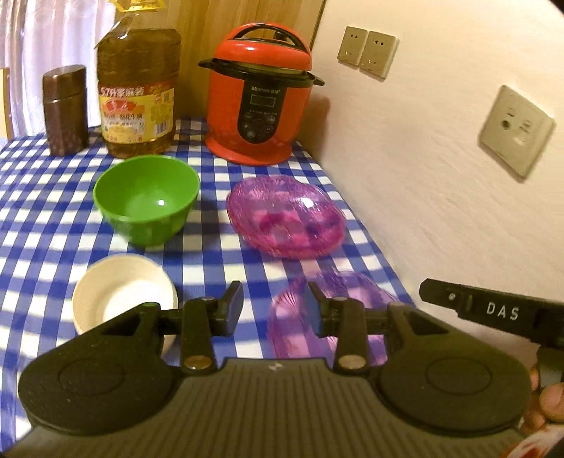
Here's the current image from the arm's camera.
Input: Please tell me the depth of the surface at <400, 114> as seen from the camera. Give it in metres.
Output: That's 0.372m.
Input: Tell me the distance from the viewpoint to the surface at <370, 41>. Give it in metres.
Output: It's about 0.390m away.
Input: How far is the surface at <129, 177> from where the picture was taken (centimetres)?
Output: It's roughly 35.4cm from the lens.
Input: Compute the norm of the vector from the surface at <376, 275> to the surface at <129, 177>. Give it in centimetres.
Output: It's about 41.2cm.
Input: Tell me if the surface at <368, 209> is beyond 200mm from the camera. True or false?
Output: true
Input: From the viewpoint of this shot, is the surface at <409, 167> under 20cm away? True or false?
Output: false
